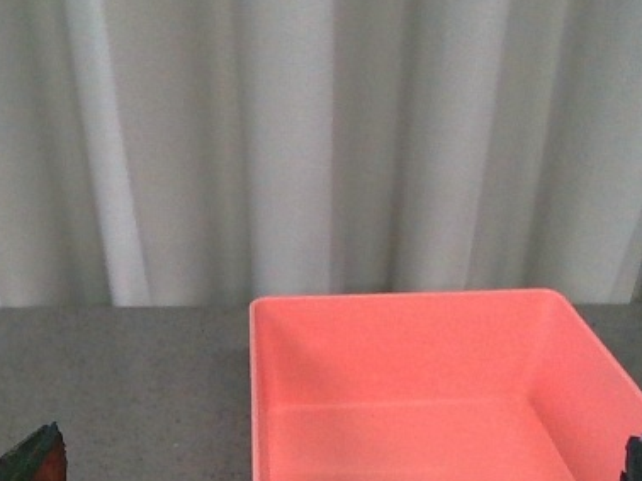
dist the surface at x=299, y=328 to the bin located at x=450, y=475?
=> 15.6 cm
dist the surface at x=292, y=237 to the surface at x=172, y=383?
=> 19.3 cm
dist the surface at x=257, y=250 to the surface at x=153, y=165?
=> 14.2 cm
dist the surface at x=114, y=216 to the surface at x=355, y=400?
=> 29.9 cm
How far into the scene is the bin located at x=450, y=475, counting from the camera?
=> 49.0 cm
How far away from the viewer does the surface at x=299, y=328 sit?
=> 52.4 cm
